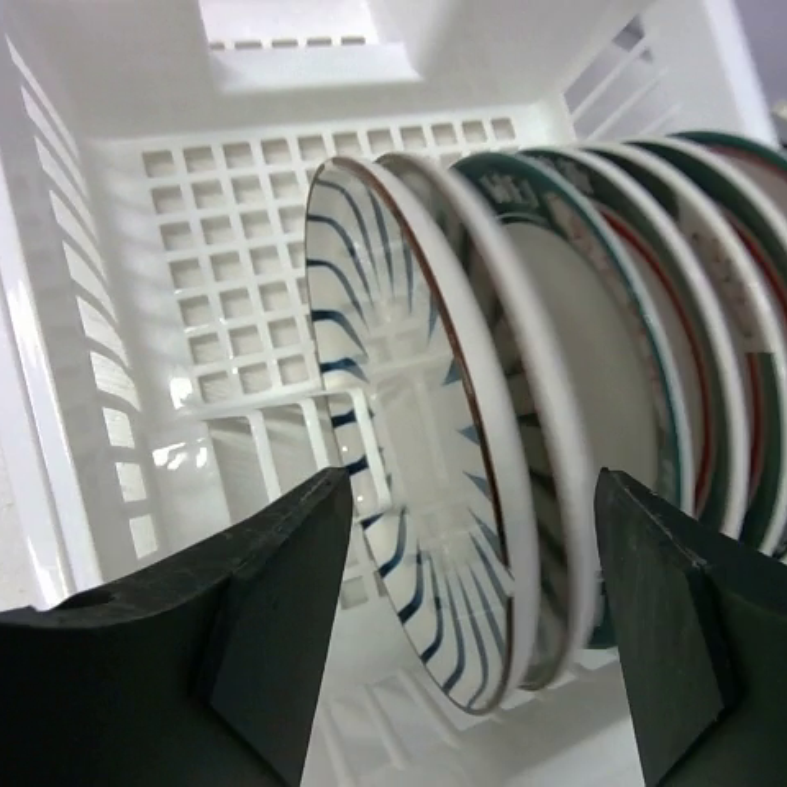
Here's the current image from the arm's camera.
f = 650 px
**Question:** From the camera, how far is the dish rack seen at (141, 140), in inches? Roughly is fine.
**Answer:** The dish rack seen at (141, 140) has a depth from the camera of 13 inches.

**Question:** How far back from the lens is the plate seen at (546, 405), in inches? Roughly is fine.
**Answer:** Looking through the camera, the plate seen at (546, 405) is about 6 inches away.

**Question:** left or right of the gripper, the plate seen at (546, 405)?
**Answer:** The lateral correction needed for the plate seen at (546, 405) is to the right.

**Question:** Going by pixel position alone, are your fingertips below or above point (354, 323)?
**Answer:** The fingertips appear below point (354, 323) in the 2D image.

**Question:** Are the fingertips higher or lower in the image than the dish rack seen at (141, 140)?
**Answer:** The fingertips are lower in the image.

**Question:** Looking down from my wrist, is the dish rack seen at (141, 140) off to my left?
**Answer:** Yep.

